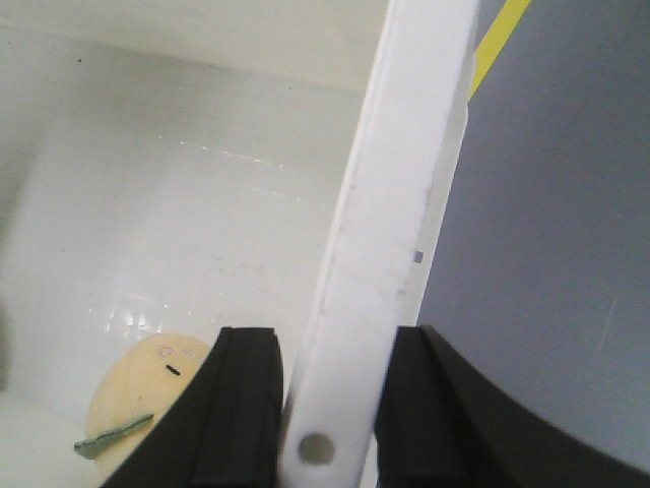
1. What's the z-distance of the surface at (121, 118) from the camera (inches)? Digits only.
14.3
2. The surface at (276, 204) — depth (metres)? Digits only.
0.332
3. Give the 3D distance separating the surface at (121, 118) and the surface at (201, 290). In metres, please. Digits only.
0.139
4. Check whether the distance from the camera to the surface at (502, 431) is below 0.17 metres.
yes
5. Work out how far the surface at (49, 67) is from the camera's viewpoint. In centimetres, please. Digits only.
38.8
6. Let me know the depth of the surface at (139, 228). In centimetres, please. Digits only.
34.1
